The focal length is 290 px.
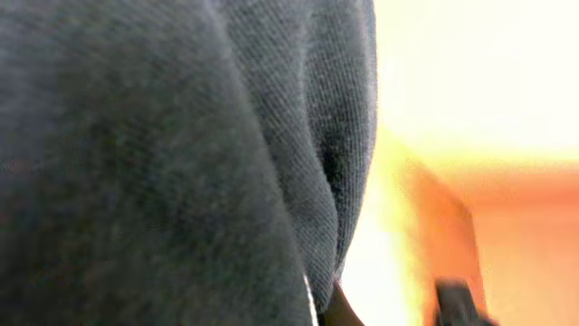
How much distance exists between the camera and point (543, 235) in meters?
0.85

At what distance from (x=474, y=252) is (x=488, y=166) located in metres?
0.35

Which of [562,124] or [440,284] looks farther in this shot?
[440,284]

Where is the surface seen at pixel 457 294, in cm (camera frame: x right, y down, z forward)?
(37.5, 29.3, 65.1)

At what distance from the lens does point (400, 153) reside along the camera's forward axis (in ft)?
2.17

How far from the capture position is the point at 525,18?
0.37 metres

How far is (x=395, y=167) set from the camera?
0.63 m

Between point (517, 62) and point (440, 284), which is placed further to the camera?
point (440, 284)

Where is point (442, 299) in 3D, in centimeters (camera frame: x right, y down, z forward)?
(32.9, 29.1, 62.6)

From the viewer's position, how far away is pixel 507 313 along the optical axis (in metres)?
0.83

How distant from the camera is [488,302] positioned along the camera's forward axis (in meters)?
0.86

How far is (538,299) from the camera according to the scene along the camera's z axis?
0.81 meters

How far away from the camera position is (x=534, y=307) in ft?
2.65

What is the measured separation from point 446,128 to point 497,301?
620mm

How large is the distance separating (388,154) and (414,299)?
28.6cm

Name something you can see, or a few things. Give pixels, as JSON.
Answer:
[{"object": "dark fabric", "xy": [164, 154]}]

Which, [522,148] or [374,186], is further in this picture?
[522,148]

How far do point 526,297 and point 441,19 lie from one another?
860 mm
